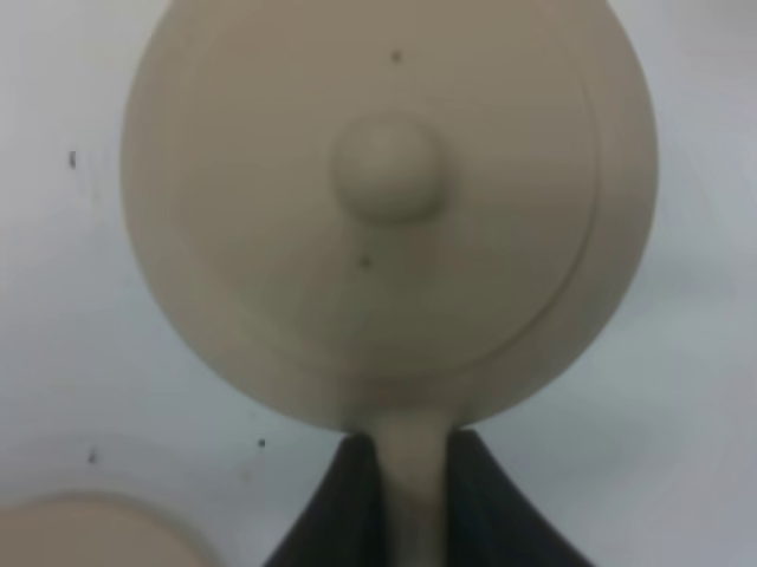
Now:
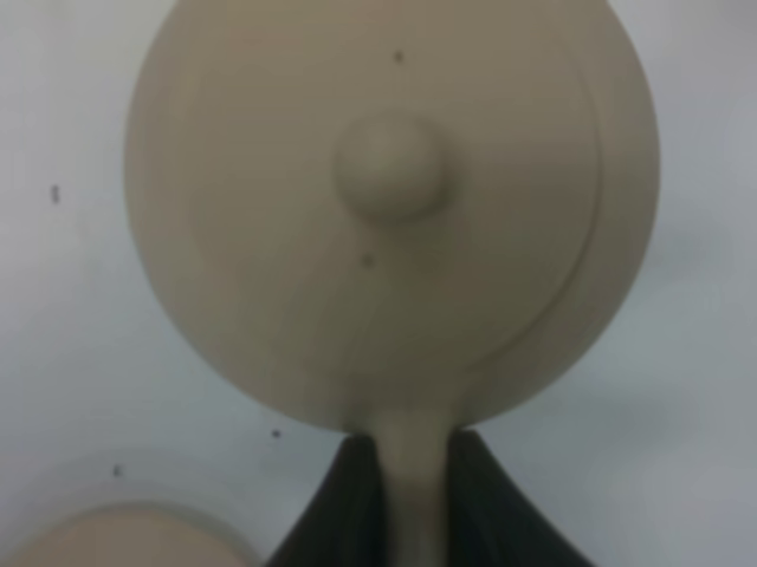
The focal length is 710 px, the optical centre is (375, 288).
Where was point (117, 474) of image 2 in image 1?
[92, 461]
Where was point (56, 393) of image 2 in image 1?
[39, 369]
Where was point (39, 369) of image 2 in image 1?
[25, 340]
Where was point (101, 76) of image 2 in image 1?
[138, 42]
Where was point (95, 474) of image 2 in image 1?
[68, 460]
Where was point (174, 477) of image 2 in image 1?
[151, 475]
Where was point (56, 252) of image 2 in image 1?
[62, 220]
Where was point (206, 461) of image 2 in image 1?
[187, 462]
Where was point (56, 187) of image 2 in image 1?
[73, 151]
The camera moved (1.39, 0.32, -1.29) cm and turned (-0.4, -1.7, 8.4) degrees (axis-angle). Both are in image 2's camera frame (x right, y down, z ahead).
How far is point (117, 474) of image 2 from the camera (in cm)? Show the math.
Match in image 1: (92, 461)
Lens distortion: small
Without the rotation = (92, 461) rotated by (0.4, 1.7, -8.4) degrees = (144, 491)
Parallax in x = 144 - 117 = 27 px
Pixels from centre = 144 - 375 = -231 px
Depth = (focal length × move right - pixels from centre × move ahead) / parallax = (710 × 1.39 - (-231) × (-1.29)) / 27 = (986.9 - 297.99) / 27 = 688.91 / 27 = 25.5 cm
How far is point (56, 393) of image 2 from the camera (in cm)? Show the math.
Match in image 1: (39, 369)
Lens distortion: small
Without the rotation = (39, 369) rotated by (0.4, 1.7, -8.4) degrees = (79, 409)
Parallax in x = 79 - 56 = 23 px
Pixels from centre = 79 - 375 = -296 px
Depth = (focal length × move right - pixels from centre × move ahead) / parallax = (710 × 1.39 - (-296) × (-1.29)) / 23 = (986.9 - 381.84) / 23 = 605.06 / 23 = 26.3 cm
